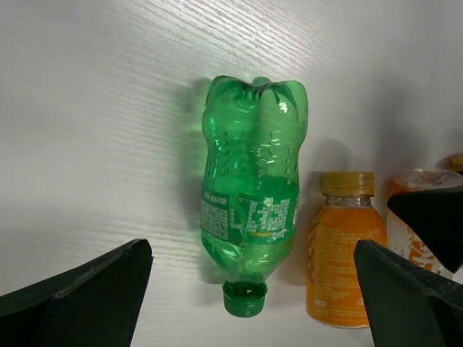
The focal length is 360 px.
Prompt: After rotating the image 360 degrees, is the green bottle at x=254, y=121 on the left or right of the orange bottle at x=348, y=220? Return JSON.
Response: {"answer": "left"}

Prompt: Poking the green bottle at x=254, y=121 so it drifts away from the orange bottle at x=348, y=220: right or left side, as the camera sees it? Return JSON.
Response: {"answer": "right"}

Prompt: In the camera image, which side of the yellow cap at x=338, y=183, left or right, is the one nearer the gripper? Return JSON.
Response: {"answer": "left"}

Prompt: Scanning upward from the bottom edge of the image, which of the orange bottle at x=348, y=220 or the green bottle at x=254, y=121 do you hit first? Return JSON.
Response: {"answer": "the orange bottle"}

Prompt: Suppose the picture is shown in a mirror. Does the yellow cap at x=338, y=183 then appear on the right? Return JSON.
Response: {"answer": "no"}

